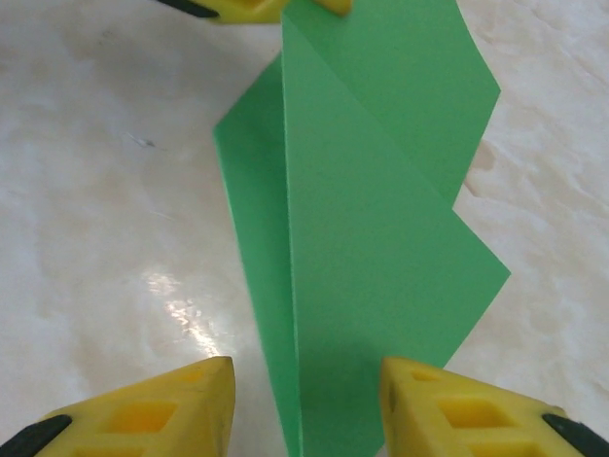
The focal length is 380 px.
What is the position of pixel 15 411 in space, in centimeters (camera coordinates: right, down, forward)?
(-8.1, 5.1, 10.6)

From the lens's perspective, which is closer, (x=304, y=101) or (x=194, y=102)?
(x=304, y=101)

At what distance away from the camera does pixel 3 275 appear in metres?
0.119

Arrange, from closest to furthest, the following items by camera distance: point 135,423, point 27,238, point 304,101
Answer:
point 135,423
point 304,101
point 27,238

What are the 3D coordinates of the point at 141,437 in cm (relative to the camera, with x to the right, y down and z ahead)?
(-2.5, 3.2, 5.8)

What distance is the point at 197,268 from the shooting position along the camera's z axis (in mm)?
129

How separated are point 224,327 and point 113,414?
5.9 cm

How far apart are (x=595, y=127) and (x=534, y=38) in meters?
0.060

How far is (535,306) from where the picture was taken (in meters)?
0.143

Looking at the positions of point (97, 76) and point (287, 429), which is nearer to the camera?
point (287, 429)

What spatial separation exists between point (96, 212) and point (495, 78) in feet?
0.619

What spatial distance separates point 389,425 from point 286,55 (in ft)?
0.309

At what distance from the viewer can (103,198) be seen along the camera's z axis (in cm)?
13.4

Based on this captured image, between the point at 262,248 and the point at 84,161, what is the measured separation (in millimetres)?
72

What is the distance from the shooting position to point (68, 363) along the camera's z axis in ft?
0.369

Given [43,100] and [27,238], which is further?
[43,100]

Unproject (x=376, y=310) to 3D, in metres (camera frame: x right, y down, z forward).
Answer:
(0.022, 0.025, 0.114)

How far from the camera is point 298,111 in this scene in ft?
0.338

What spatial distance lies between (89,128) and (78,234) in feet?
0.142

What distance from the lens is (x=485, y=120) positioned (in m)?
0.172

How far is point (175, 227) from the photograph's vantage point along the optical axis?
13.4cm

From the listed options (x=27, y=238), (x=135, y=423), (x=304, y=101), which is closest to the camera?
(x=135, y=423)

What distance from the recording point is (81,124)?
0.472ft
